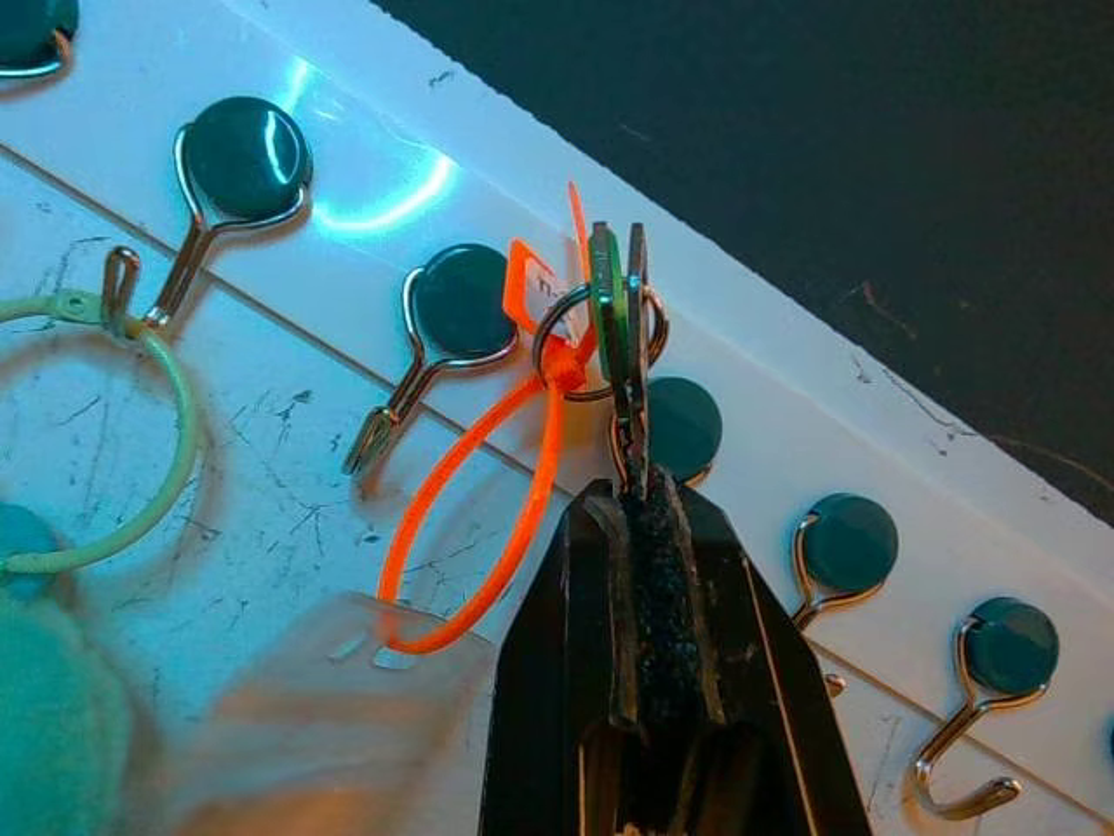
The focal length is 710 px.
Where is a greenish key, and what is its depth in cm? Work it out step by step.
Pixel: (1012, 636)
Edge pixels: (1012, 598), (1012, 695)
Size in pixels = 695 − 598 = 97 px
Real size ≈ 2.0 cm
Depth = focal length × real size / size in pixels = 710 × 2.0 / 97 = 14.6 cm
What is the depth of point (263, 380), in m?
0.13
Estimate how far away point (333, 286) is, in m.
0.13
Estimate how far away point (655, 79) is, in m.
0.15
